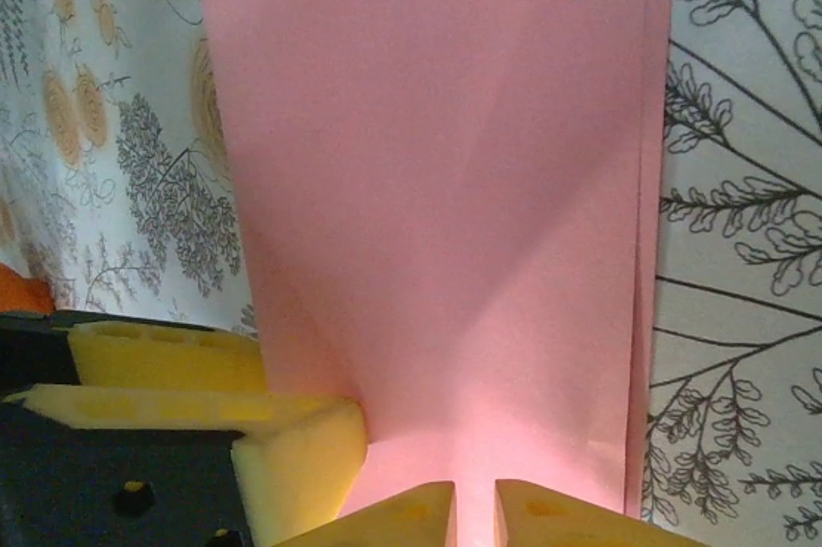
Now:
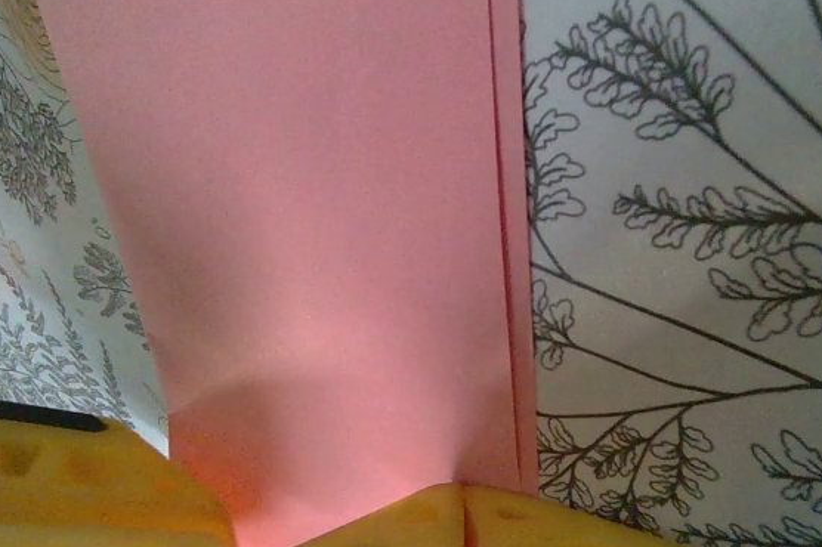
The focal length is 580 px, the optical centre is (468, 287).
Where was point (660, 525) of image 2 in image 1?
[728, 479]
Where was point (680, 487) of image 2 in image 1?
[740, 437]
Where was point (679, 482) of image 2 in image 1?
[738, 433]
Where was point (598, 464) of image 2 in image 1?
[670, 429]
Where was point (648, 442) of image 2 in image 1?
[708, 400]
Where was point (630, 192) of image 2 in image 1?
[669, 194]
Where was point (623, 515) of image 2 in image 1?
[696, 474]
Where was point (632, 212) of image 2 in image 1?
[672, 208]
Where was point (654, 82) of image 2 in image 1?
[676, 112]
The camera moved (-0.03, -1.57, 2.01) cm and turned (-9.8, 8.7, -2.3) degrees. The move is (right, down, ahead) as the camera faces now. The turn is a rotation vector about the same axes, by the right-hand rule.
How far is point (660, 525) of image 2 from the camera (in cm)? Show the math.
In image 1: (728, 479)
Lens distortion: small
Without the rotation = (728, 479) rotated by (9.8, -8.7, 2.3) degrees = (615, 374)
Parallax in y = 374 - 525 = -151 px
Pixels from centre = 374 - 287 = 87 px
Depth = (focal length * move down - pixels from centre * move ahead) / parallax = (580 * (-1.57) - 87 * 2.01) / (-151) = (-910.6 - 174.87) / (-151) = -1085.47 / (-151) = 7.2 cm
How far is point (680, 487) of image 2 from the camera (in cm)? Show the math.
In image 1: (740, 437)
Lens distortion: small
Without the rotation = (740, 437) rotated by (9.8, -8.7, 2.3) degrees = (629, 337)
Parallax in y = 337 - 487 = -150 px
Pixels from centre = 337 - 287 = 50 px
Depth = (focal length * move down - pixels from centre * move ahead) / parallax = (580 * (-1.57) - 50 * 2.01) / (-150) = (-910.6 - 100.5) / (-150) = -1011.1 / (-150) = 6.7 cm
